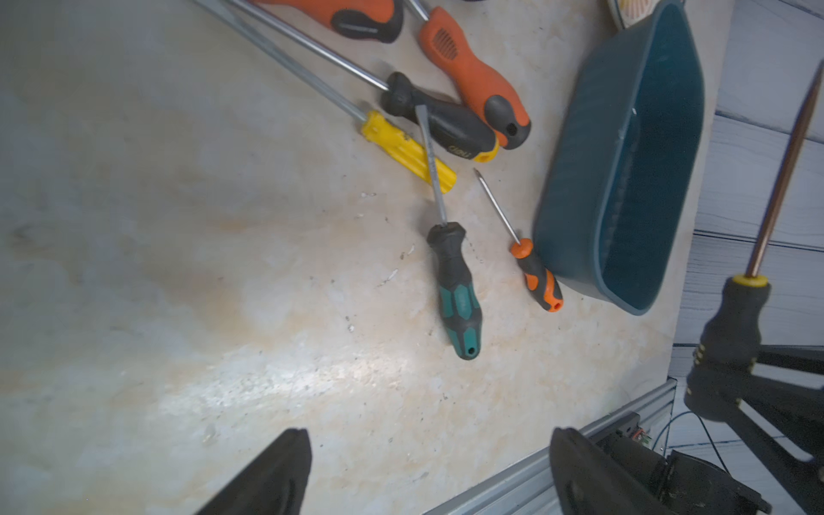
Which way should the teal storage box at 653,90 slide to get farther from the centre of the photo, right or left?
right
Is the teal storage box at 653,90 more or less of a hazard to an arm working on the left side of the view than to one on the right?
less
